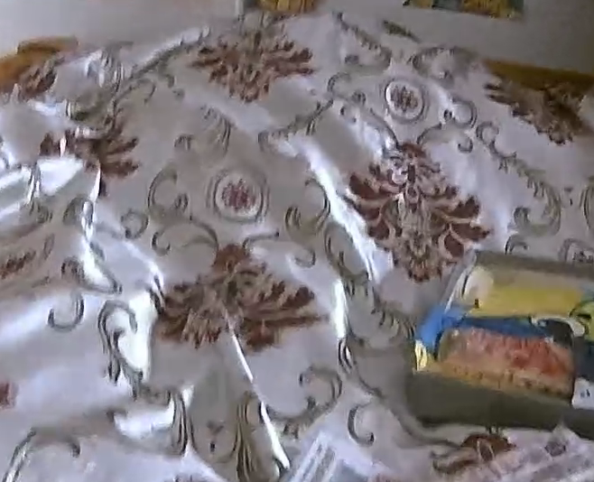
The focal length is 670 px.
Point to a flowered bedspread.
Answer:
(111,252)

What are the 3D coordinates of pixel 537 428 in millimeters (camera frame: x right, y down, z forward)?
(158, 117, 408)

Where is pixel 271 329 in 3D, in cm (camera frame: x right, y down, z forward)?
(-1.9, 6.6, 50.2)

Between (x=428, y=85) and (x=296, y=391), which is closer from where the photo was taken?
(x=296, y=391)

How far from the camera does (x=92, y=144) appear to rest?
74.1 centimetres

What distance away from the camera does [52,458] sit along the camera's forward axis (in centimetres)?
27.3

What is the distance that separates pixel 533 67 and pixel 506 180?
538 millimetres

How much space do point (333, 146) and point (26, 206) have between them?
13.38 inches

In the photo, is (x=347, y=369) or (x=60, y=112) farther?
(x=60, y=112)

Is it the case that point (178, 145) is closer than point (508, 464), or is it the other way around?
point (508, 464)

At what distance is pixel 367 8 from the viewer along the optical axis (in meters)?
1.198

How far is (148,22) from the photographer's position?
117.3 cm

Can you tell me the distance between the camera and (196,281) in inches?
23.60

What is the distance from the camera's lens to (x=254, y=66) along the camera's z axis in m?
0.840

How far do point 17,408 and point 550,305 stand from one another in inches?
18.68

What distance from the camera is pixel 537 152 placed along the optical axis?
2.601ft

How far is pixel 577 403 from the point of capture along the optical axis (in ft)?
1.302

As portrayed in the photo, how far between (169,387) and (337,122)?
46.3 centimetres
